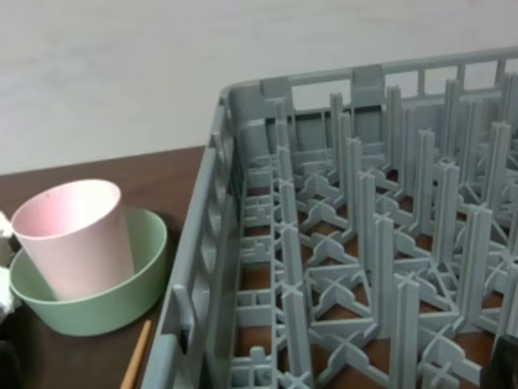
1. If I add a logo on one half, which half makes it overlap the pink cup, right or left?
left
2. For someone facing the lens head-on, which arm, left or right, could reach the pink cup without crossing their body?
right
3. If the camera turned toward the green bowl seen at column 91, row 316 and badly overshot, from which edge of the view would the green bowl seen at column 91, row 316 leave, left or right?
right
